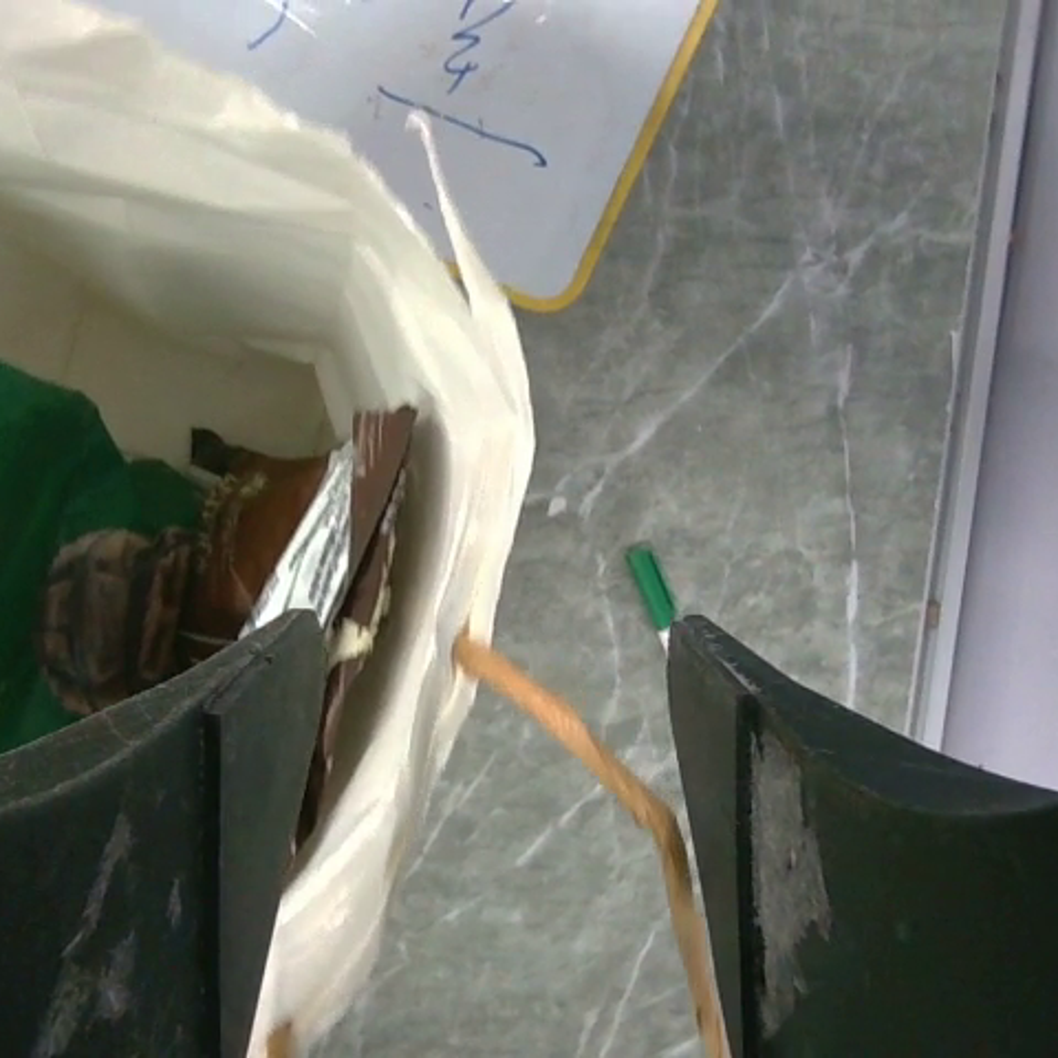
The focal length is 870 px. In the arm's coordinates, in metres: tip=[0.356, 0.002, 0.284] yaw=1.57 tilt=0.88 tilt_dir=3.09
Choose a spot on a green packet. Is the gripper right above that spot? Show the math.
Green packet: at (5, 468)
Spot straight below the gripper: (509, 620)
Error right in the image ≈ -0.137 m
Error up in the image ≈ 0.030 m
Image right, in the arm's axes = (cos(yaw), sin(yaw)) = (cos(1.57), sin(1.57)) = (0.001, 1.000)
Image up, in the arm's axes = (-sin(yaw), cos(yaw)) = (-1.000, 0.001)
Move = error right × image right + error up × image up = -0.137 × (0.001, 1.000) + 0.030 × (-1.000, 0.001) = (-0.030, -0.137) m
New position = tip + move = (0.356, 0.002) + (-0.030, -0.137) = (0.326, -0.135) m
Distance to move = √((-0.030)² + (-0.137)²) = 0.140 m
Lined up (within 0.02 m)? 0.140 ≥ 0.02, so no
